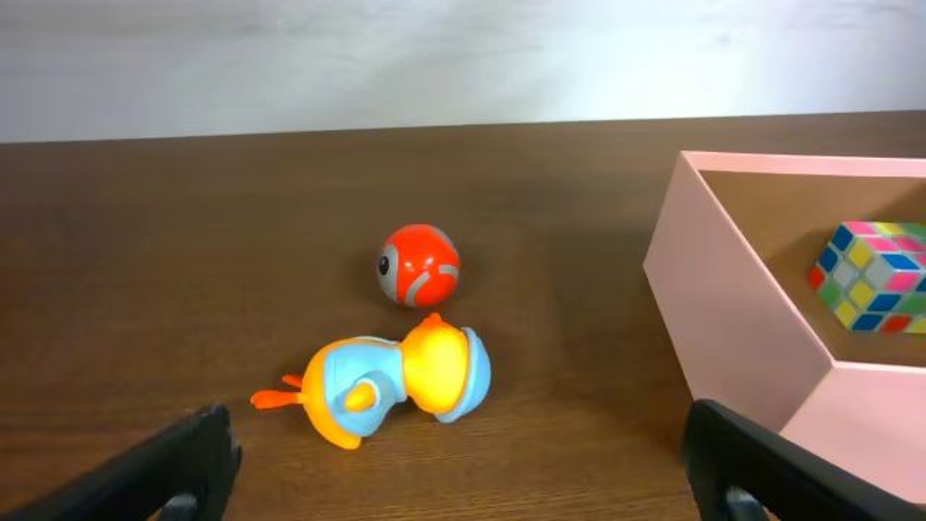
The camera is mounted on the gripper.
Q: Would shifting the red ball at pixel (420,258) a little to the right in the picture bring it closer to the colourful cube at pixel (870,268) there?
A: yes
Q: Poking the colourful cube at pixel (870,268) so it moves away from the image's vertical centre line: left or right side?
A: left
Q: If you scatter-plot the objects' pixel coordinates on matplotlib's default y-up axes without inverting them, which of the red ball at pixel (420,258) or the orange-and-blue duck toy at pixel (368,371) is plotted lower?
A: the red ball
